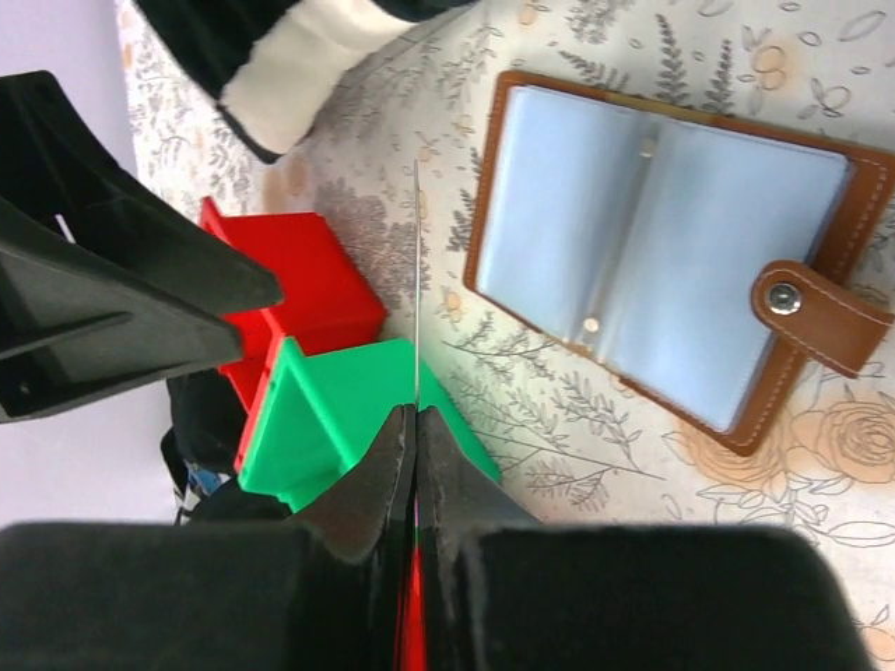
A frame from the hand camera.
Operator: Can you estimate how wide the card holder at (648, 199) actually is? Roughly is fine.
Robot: Looks like 10 centimetres.
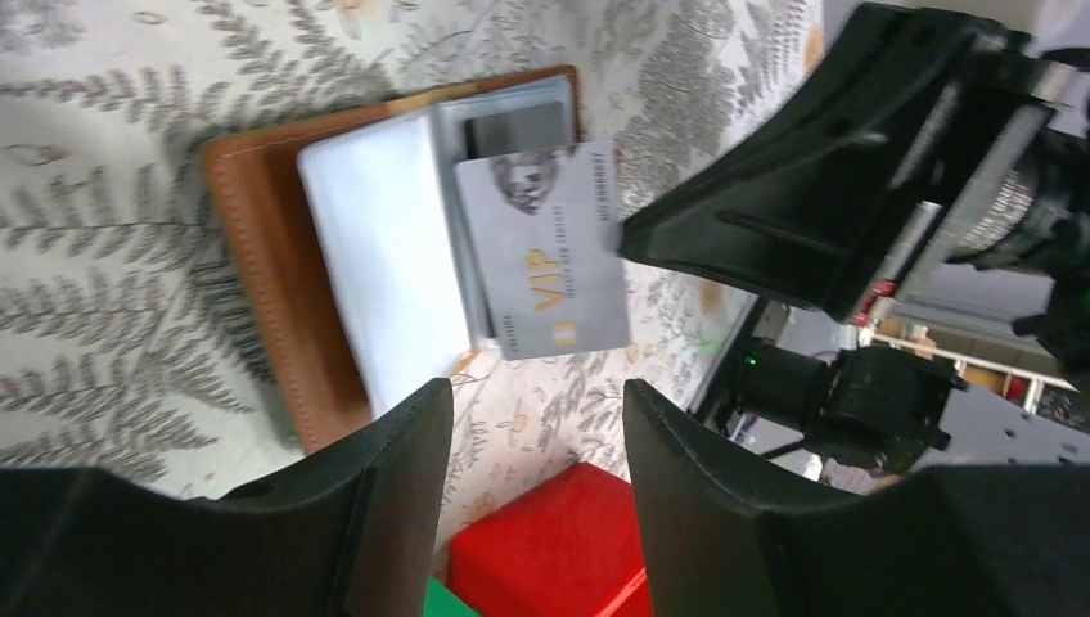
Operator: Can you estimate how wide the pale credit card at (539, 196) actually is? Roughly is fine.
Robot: Looks like 5 centimetres.
